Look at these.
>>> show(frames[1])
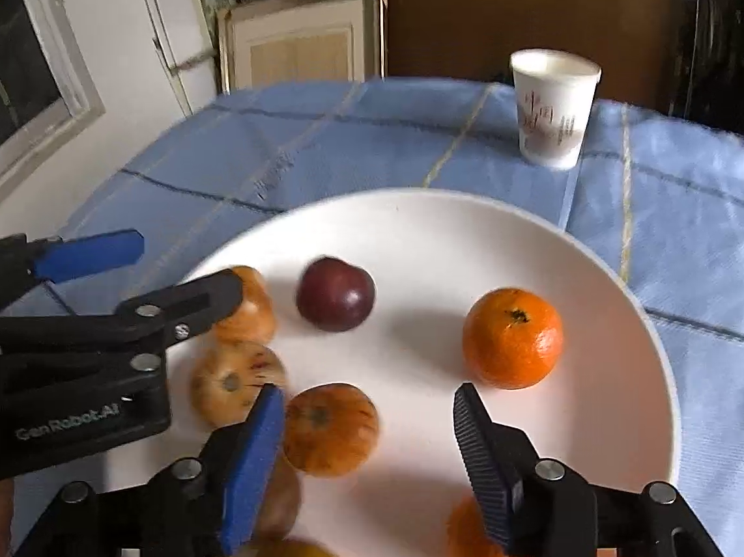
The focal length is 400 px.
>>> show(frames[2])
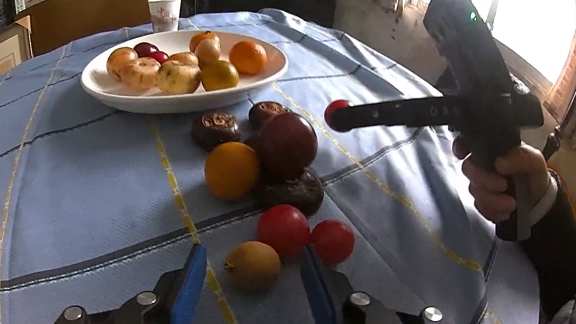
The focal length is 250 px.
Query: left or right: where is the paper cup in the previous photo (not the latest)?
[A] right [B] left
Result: A
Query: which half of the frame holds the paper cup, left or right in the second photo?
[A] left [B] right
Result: A
